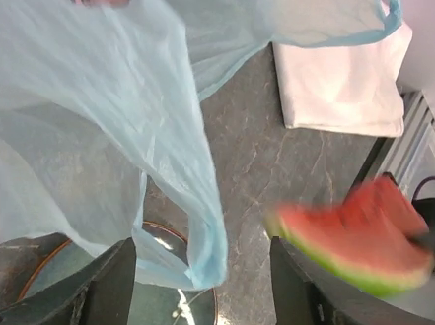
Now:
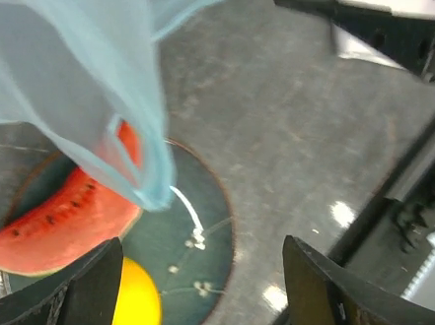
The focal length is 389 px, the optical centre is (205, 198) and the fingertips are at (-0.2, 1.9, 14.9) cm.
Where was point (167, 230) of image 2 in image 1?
[154, 305]
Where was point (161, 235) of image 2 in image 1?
[149, 311]
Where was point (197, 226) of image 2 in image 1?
[181, 296]
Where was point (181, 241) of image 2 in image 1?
[167, 313]
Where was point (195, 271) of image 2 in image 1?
out of view
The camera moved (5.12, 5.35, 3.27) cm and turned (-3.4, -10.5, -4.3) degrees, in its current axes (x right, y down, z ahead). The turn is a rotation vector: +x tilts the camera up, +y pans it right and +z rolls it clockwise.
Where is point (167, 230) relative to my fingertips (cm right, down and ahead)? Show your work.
Same point in image 1: (154, 305)
Lens distortion: small
With the camera's turn undone = (154, 305) rotated by (3.4, 10.5, 4.3) degrees = (219, 278)
Disparity in x = 219 - 167 = 52 px
Pixels from centre = 219 - 205 = 14 px
Depth = (focal length · move right - pixels from centre · move ahead) / disparity = (389 · 5.12 - 14 · 3.27) / 52 = (1991.68 - 45.78) / 52 = 1945.9 / 52 = 37.4 cm
Right of the camera = (x - centre x) · depth / focal length = (167 - 205) · 37.4 / 389 = -3.7 cm
Down from the camera = (y - centre y) · depth / focal length = (230 - 198) · 37.4 / 389 = 3.1 cm
Offset = (right, down, depth) - fingertips = (-3.7, 3.1, 37.4) - (-0.2, 1.9, 14.9) = (-3.5, 1.2, 22.5) cm
Would the fingertips close on that exact spot? no
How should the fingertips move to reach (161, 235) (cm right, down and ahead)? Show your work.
Same point in image 1: (149, 311)
Lens distortion: small
With the camera's turn undone = (149, 311) rotated by (3.4, 10.5, 4.3) degrees = (214, 283)
Disparity in x = 214 - 161 = 53 px
Pixels from centre = 214 - 205 = 9 px
Depth = (focal length · move right - pixels from centre · move ahead) / disparity = (389 · 5.12 - 9 · 3.27) / 53 = (1991.68 - 29.43) / 53 = 1962.25 / 53 = 37.0 cm
Right of the camera = (x - centre x) · depth / focal length = (161 - 205) · 37.0 / 389 = -4.2 cm
Down from the camera = (y - centre y) · depth / focal length = (235 - 198) · 37.0 / 389 = 3.5 cm
Offset = (right, down, depth) - fingertips = (-4.2, 3.5, 37.0) - (-0.2, 1.9, 14.9) = (-4.0, 1.6, 22.1) cm
Would the fingertips close on that exact spot? no
